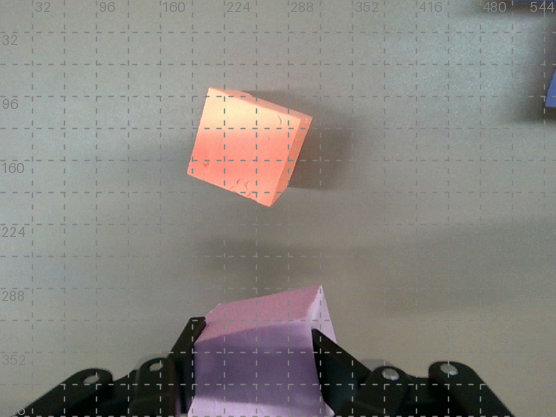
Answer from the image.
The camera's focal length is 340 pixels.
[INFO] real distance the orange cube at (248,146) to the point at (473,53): 16.1cm.
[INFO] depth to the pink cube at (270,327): 12.9cm.
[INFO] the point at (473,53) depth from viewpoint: 22.0cm.
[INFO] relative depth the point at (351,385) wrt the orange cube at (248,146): -10.6cm.
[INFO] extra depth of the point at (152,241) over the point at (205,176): 9.2cm.
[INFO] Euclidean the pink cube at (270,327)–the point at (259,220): 16.4cm.
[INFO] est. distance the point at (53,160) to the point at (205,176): 19.0cm.
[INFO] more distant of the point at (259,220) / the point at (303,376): The point at (259,220).
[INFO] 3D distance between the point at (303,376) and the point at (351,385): 2.7cm.
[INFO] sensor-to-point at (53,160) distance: 31.7cm.
